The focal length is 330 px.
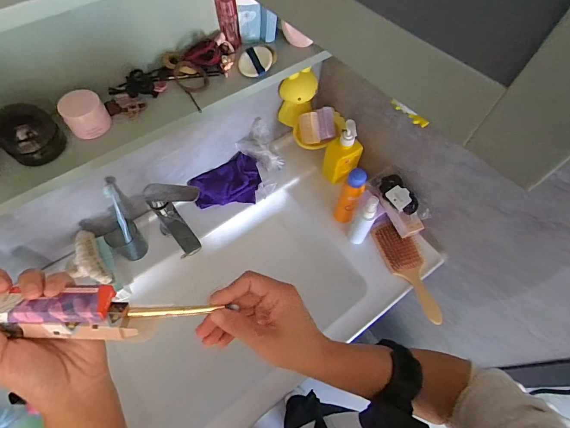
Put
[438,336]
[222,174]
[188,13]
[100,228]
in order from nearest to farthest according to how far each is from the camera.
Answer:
[188,13] → [100,228] → [222,174] → [438,336]

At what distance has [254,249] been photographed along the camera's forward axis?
857mm

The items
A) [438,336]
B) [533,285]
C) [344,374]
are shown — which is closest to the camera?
[344,374]

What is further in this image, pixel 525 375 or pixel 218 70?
pixel 525 375

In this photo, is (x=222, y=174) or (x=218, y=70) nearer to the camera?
(x=218, y=70)

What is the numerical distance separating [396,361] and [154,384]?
0.54 m

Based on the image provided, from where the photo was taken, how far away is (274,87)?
0.73 meters

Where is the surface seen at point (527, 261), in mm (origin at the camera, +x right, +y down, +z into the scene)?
(427, 84, 588)

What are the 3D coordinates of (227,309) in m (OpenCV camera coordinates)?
(-0.052, 0.086, 0.302)

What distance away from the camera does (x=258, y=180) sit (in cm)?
79.6

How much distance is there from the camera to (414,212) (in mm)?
696

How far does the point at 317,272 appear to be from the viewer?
0.81 m

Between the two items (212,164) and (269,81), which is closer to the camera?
(269,81)

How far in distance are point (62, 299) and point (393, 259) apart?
617 millimetres

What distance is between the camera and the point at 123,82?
48.0cm

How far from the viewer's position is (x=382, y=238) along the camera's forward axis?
74.4 centimetres

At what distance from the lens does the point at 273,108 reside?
765 millimetres

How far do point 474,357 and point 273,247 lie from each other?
0.59 m

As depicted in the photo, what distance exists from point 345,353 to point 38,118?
43.2 centimetres

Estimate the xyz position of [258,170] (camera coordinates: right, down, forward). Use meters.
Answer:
(-0.063, -0.105, 0.809)

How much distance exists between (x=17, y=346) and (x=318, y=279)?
0.62 m

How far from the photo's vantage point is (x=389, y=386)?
33.5 cm

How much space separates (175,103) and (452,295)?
75.4 cm
